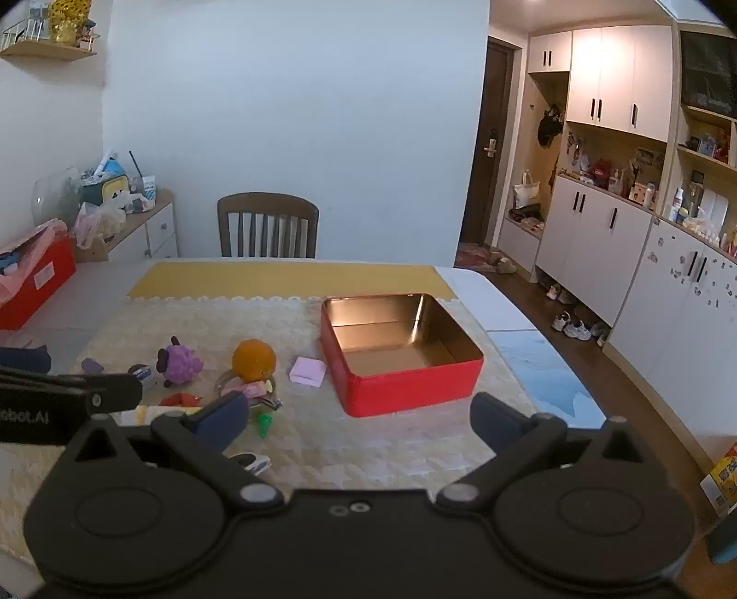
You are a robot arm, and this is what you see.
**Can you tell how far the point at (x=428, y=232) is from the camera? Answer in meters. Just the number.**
1.516

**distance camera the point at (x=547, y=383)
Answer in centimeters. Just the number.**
47.8

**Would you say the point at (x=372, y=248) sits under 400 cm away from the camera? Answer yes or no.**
Yes

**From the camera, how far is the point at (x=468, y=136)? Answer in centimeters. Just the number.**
130.0

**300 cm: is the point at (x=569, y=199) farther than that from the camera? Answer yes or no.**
No

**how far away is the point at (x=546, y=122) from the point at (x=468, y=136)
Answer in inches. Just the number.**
79.8

